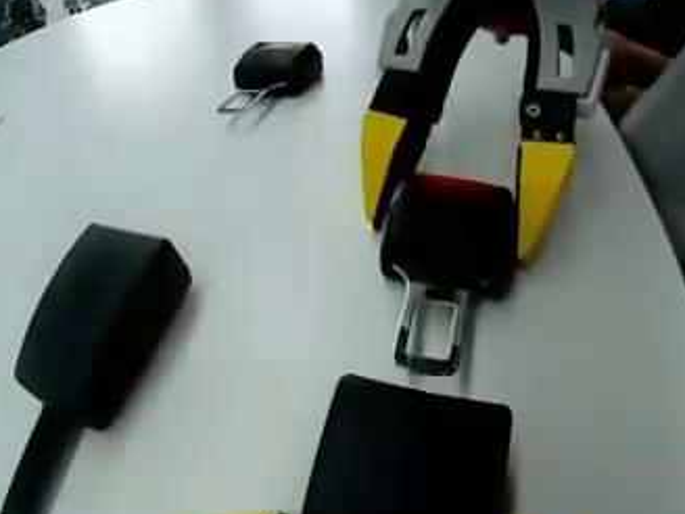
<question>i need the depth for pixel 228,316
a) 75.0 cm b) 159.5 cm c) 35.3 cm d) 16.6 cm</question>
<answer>d)</answer>
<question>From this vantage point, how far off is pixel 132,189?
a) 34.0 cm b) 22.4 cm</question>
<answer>b)</answer>
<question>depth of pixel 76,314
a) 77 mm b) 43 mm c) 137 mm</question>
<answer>c)</answer>
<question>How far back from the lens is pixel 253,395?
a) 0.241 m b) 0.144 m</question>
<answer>b)</answer>
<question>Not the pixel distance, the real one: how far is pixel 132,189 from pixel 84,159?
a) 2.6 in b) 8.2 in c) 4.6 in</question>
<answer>a)</answer>
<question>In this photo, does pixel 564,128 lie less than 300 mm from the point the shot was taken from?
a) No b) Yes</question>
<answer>b)</answer>
